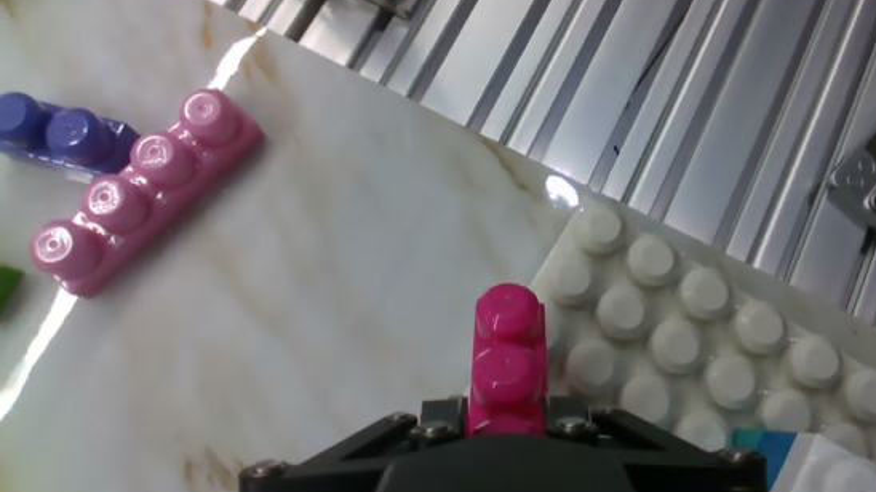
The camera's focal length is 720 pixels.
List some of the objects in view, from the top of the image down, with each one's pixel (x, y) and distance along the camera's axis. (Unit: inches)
blue toy brick: [51, 134]; 14.3 in
green toy brick: [10, 277]; 14.7 in

